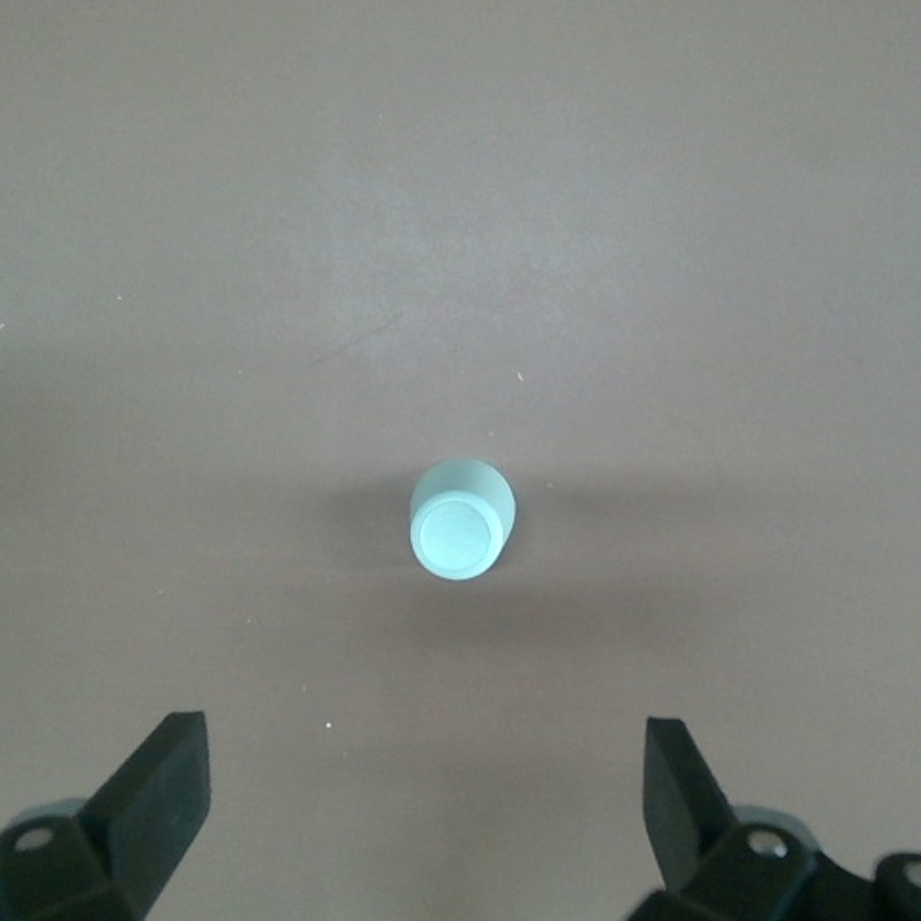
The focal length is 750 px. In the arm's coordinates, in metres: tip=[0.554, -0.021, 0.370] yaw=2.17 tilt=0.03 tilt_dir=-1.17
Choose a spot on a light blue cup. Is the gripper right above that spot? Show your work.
Light blue cup: pixel (463, 507)
Where the gripper would land: (474, 509)
Offset right in the picture ≈ -0.007 m
Offset up in the picture ≈ 0.001 m
Picture right, in the arm's axes = (cos(yaw), sin(yaw)) = (cos(2.17), sin(2.17)) = (-0.564, 0.826)
Picture up, in the arm's axes = (-sin(yaw), cos(yaw)) = (-0.826, -0.564)
Move = offset right × picture right + offset up × picture up = -0.007 × (-0.564, 0.826) + 0.001 × (-0.826, -0.564) = (0.003, -0.006) m
Target = tip + move = (0.554, -0.021) + (0.003, -0.006) = (0.557, -0.027) m
Distance to move = √(0.003² + (-0.006)²) = 0.007 m
Lined up (within 0.02 m)? 0.007 < 0.02, so yes
